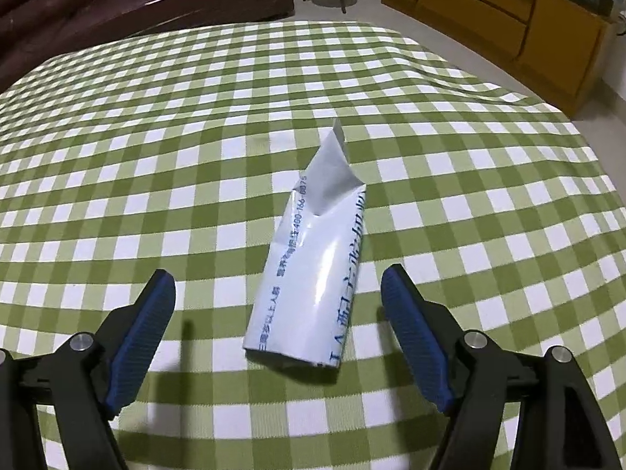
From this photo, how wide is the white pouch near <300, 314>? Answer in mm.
~36 millimetres.
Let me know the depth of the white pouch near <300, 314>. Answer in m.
~0.114 metres.
